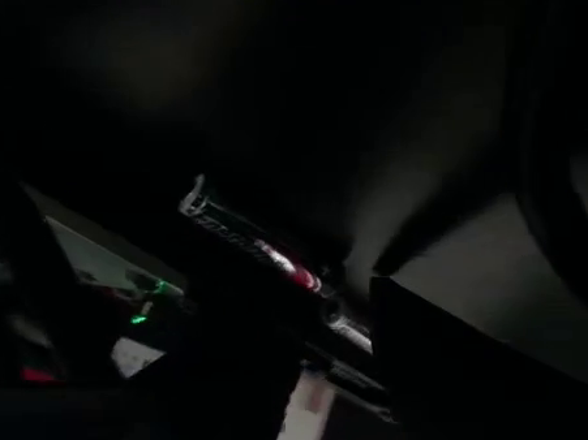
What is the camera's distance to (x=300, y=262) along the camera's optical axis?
10.7cm

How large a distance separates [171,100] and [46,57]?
0.03 meters

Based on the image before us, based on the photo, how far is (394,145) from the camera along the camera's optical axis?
6.7 cm

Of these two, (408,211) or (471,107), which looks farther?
(408,211)

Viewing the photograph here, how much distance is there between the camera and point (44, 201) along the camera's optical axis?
0.307ft

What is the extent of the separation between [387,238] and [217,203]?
0.130 feet

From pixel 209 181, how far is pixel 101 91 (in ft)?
0.10

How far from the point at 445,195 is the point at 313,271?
0.146 feet

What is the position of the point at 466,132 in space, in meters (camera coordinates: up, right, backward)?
(0.012, 0.024, -0.059)

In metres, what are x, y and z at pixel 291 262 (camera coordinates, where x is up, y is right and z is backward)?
(-0.011, -0.001, -0.107)

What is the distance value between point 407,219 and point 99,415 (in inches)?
2.58

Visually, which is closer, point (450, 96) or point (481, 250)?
point (450, 96)

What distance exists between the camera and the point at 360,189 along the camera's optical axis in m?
0.08

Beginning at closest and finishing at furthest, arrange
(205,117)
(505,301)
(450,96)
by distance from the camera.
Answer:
(450,96) → (205,117) → (505,301)

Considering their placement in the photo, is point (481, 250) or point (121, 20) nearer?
point (121, 20)

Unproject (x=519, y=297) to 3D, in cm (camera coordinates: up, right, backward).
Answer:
(-1.8, 5.1, -9.7)

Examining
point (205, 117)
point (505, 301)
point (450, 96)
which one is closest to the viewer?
point (450, 96)

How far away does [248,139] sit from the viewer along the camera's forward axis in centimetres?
8.0

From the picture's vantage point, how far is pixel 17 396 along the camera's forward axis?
34mm

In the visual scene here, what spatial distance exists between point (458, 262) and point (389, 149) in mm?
39

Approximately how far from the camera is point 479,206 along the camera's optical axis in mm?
73

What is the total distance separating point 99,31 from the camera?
0.07 meters

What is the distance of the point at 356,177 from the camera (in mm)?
78
